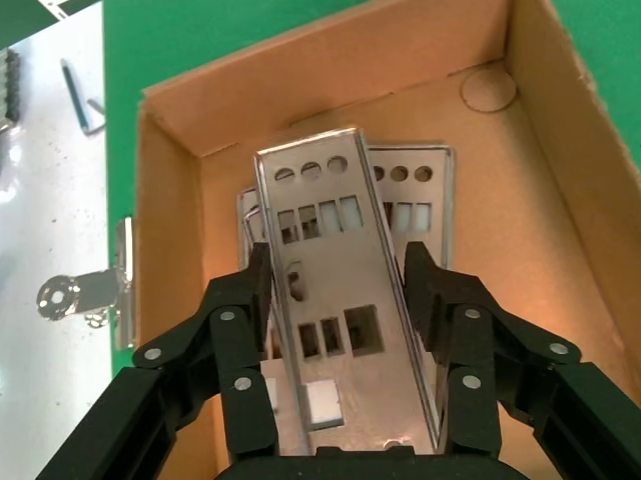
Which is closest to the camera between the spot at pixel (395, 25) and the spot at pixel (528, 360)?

The nearer one is the spot at pixel (528, 360).

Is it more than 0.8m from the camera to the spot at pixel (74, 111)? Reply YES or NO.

NO.

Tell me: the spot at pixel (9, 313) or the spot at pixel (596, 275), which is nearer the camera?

The spot at pixel (596, 275) is in front.

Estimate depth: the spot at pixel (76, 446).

It's roughly 0.079m from the lens.

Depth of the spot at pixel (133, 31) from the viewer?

Maybe 0.318m.

